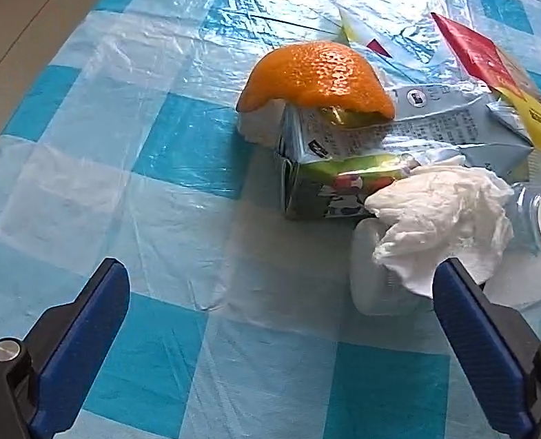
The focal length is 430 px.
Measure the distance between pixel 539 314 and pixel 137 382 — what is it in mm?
196

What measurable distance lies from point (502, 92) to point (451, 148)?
0.046m

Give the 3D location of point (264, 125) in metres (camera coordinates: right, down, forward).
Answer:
(-0.003, -0.044, 0.196)

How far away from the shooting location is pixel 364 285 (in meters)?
0.153

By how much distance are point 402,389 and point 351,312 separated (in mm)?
42

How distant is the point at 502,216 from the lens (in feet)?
0.475

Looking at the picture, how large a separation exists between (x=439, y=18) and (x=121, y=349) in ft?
0.821

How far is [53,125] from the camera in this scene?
202mm

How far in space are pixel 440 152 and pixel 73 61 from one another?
211 mm

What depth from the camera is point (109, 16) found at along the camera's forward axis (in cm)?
24.2

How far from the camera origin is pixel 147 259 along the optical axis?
18.1cm

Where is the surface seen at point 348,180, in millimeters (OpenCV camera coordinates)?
(31, -15, 166)

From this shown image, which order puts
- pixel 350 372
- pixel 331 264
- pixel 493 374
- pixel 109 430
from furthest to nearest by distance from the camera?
pixel 331 264, pixel 350 372, pixel 109 430, pixel 493 374

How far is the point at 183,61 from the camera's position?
23.4cm

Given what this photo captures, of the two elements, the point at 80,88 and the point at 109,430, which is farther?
the point at 80,88

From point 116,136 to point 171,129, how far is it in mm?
29

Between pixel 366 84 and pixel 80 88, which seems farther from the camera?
pixel 80 88

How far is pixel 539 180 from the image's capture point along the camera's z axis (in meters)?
0.194

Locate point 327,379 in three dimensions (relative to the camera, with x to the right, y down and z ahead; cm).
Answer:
(2.3, 6.7, 16.8)

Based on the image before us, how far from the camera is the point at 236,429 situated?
0.505 ft

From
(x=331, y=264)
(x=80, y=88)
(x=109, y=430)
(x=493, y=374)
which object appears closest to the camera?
(x=493, y=374)

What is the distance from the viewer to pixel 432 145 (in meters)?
0.185

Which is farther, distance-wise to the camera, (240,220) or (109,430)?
(240,220)
